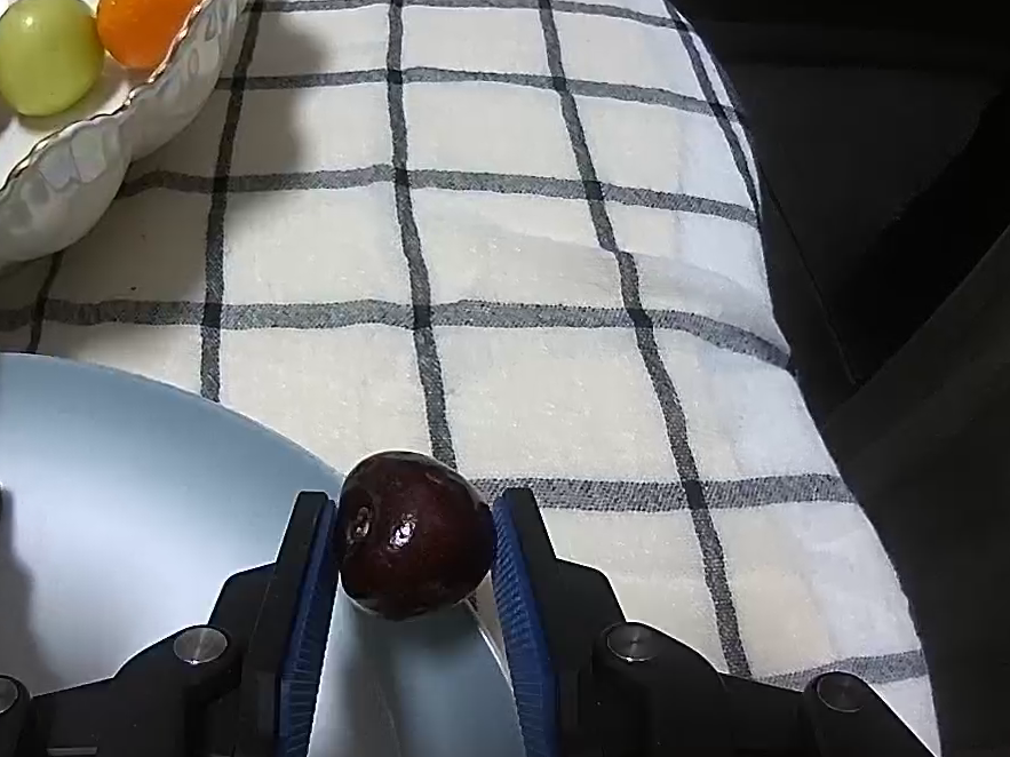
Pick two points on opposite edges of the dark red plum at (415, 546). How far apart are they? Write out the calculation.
Actual size ≈ 2.7 cm
Opposite edges: (415, 453), (415, 618)
Size in pixels = 618 - 453 = 165 px
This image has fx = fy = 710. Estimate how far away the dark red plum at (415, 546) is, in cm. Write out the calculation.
Depth = focal length · actual size / size in pixels = 710 · 2.7 / 165 = 11.6 cm
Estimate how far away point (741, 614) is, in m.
0.15
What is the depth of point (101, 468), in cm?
16.8
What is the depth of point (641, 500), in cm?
16.7
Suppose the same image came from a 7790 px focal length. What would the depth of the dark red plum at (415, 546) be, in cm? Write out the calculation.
Depth = focal length · actual size / size in pixels = 7790 · 2.7 / 165 = 127.5 cm
